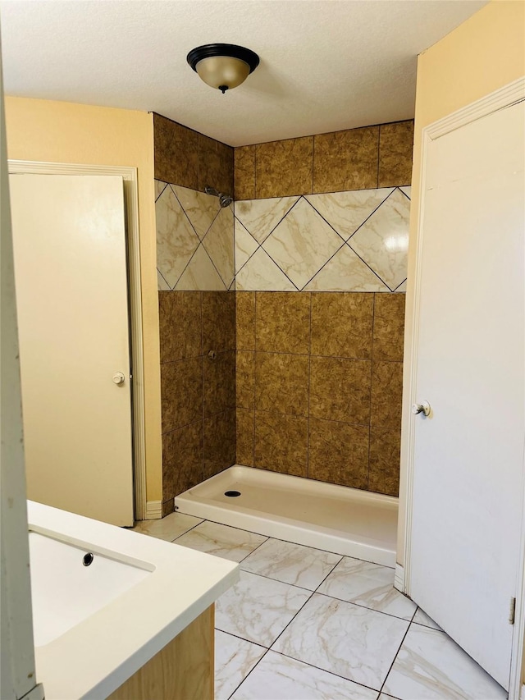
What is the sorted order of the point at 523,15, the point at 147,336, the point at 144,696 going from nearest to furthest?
the point at 144,696 < the point at 523,15 < the point at 147,336

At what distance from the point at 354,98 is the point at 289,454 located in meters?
2.19

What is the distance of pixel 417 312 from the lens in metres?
2.13

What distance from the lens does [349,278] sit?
3.18 m

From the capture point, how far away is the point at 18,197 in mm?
2605

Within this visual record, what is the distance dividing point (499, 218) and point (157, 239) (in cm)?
179

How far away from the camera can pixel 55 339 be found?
2.73 m

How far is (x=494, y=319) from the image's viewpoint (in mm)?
1732

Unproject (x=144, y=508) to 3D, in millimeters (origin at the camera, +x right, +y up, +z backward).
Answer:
(-681, -917, -3014)

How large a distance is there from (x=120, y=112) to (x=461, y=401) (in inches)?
87.7

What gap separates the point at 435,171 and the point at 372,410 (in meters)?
1.58

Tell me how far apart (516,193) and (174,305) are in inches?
75.8

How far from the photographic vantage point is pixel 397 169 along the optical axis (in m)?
2.99

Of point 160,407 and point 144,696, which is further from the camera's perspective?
point 160,407

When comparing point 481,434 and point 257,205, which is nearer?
point 481,434

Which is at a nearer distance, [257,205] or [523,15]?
[523,15]

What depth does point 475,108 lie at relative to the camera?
1.80 metres

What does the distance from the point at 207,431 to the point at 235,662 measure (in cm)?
164

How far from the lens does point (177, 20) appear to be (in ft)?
6.04

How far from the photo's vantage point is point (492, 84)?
1.74 m

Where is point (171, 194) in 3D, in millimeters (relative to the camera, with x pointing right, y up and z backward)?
(-518, 877, -2945)

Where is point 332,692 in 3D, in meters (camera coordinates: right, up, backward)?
(0.24, -1.15, -1.75)

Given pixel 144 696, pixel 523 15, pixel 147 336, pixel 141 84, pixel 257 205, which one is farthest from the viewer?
pixel 257 205
